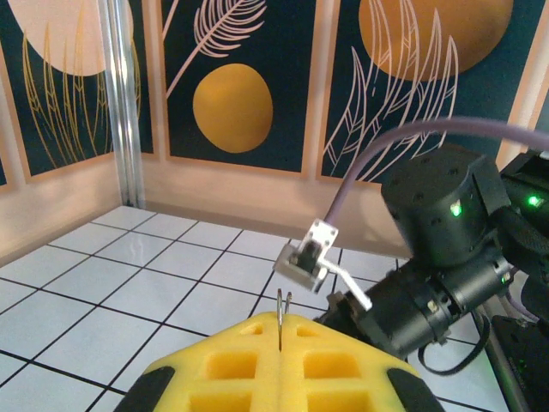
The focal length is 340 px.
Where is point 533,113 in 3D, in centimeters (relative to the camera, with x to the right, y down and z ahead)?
(43.8, -15.8, 56.3)

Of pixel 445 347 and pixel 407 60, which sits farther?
pixel 407 60

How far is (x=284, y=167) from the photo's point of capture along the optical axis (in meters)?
0.718

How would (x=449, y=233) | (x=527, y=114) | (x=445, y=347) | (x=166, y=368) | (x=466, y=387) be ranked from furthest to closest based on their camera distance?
1. (x=527, y=114)
2. (x=445, y=347)
3. (x=466, y=387)
4. (x=449, y=233)
5. (x=166, y=368)

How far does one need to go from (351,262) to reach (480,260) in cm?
36.9

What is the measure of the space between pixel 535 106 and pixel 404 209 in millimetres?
516

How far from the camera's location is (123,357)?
0.380 metres

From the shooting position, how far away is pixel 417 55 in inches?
22.81

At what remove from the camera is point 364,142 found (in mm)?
656

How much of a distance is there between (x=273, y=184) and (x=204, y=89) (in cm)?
24.3

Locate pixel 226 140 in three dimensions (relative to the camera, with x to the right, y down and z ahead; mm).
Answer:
(-101, -146, 733)

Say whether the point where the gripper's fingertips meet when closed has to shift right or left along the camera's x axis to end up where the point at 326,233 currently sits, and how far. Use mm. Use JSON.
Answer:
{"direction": "right", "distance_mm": 39}

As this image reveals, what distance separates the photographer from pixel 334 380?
0.061 metres

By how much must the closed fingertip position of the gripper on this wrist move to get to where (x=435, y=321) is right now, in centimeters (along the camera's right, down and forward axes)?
(11.4, 4.7, 14.6)

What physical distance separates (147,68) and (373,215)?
57.0 centimetres

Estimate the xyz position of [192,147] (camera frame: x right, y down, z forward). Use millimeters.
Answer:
(-180, -136, 760)

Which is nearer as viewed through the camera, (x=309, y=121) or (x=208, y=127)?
(x=309, y=121)

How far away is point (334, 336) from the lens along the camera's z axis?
0.253 ft

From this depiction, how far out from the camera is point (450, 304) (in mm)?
243

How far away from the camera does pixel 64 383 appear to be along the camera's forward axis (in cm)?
34.6

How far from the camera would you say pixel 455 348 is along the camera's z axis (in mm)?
423

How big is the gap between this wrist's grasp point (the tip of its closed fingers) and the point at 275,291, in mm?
428

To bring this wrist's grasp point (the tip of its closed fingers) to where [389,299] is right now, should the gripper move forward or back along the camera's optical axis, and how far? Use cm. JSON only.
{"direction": "forward", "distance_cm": 15.8}

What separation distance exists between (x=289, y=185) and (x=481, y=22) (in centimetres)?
43.3

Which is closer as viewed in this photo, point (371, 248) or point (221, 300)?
point (221, 300)

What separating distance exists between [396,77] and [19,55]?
0.627 metres

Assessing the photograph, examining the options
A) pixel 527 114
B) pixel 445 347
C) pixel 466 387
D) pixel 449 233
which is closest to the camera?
pixel 449 233
